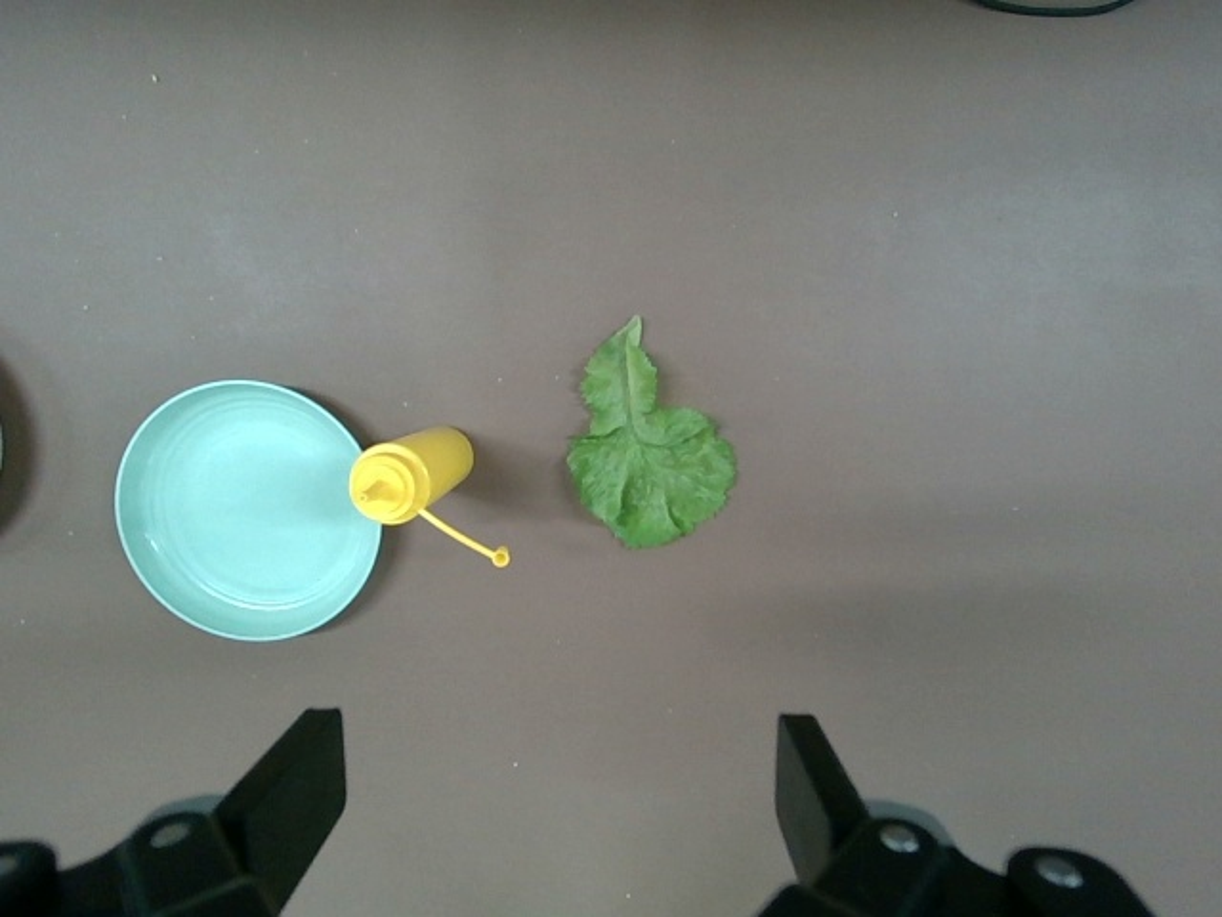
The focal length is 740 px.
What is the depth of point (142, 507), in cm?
55.4
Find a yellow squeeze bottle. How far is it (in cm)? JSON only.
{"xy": [401, 476], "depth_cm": 41.4}
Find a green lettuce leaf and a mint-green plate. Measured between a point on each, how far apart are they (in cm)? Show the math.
Green lettuce leaf: pixel (652, 467), depth: about 55.7 cm
Mint-green plate: pixel (243, 533), depth: about 56.7 cm
Offset in the image plane: about 31.9 cm
Depth offset = 56.7 - 55.7 = 1.0 cm
Straight-line distance = sqrt(offset in the image plane^2 + depth offset^2) = sqrt(31.9^2 + 1.0^2) = 31.9 cm
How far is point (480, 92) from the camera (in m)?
0.528
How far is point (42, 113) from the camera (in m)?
0.531
